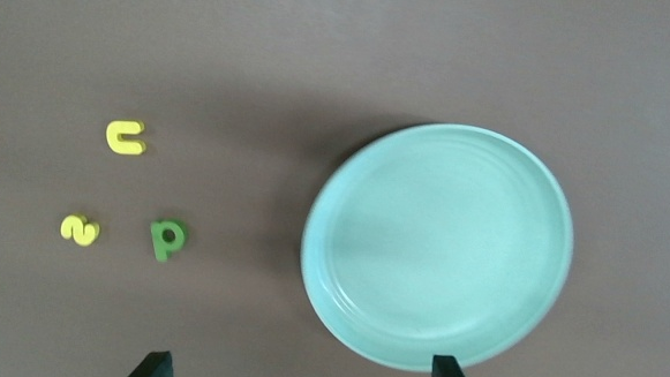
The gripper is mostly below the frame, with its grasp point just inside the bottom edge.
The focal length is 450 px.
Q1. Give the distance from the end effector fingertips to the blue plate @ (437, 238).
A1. Around 205 mm

